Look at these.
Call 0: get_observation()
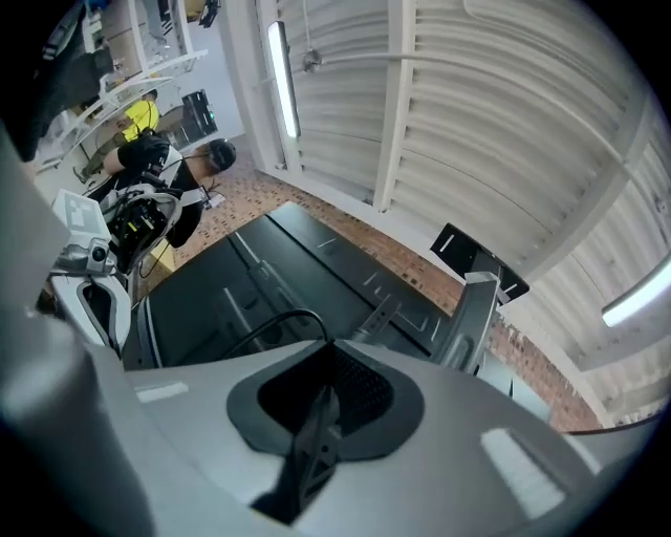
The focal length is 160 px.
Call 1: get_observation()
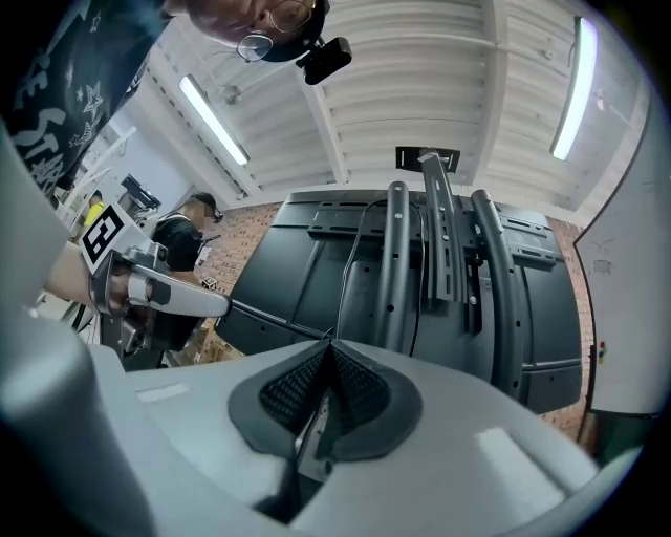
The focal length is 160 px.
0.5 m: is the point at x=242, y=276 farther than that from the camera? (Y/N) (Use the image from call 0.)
N
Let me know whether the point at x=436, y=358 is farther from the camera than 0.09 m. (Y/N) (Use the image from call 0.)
Y
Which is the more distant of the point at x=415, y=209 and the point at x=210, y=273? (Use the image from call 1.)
The point at x=210, y=273
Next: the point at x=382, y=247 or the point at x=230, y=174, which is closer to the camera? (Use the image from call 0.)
The point at x=382, y=247
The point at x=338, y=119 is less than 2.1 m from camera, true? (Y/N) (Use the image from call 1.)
Y
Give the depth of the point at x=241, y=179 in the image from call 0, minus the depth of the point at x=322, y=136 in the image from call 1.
0.86 m
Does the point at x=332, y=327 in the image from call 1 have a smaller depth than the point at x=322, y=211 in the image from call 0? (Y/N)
Y
